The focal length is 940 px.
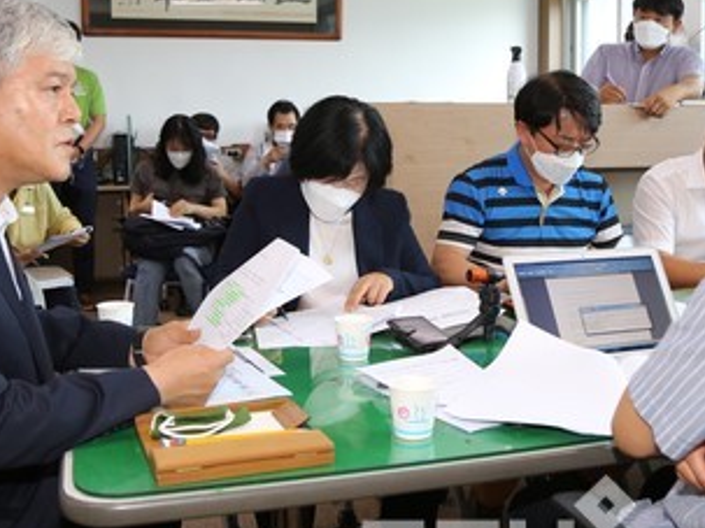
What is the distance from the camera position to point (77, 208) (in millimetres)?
6162

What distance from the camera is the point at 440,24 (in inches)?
313

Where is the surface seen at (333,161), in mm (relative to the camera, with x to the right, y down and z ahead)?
(-45, -251, 2297)

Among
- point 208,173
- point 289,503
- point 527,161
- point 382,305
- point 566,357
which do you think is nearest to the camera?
point 289,503

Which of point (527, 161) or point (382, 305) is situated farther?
point (527, 161)

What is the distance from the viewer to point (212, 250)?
5.17 meters

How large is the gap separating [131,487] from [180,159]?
4587mm

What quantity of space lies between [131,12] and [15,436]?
6.51 meters

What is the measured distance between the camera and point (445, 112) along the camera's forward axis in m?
3.36

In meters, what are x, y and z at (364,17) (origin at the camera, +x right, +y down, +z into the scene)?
(0.10, -2.05, 7.73)

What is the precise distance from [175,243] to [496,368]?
362 centimetres

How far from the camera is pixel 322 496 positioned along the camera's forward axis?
1.18m

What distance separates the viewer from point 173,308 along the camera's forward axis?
607cm

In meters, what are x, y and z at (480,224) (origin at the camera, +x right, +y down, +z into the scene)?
(0.35, -0.11, 2.52)

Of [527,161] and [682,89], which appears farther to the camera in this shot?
[682,89]

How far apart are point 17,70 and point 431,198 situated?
2.12 m

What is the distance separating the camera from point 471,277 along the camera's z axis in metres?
2.40

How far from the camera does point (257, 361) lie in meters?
1.69

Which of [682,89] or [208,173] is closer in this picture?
[682,89]

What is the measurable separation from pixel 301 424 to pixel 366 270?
1107 millimetres

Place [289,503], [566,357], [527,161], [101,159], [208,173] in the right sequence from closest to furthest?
[289,503], [566,357], [527,161], [208,173], [101,159]

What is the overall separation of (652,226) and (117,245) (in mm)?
5309

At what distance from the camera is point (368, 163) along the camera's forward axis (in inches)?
91.8
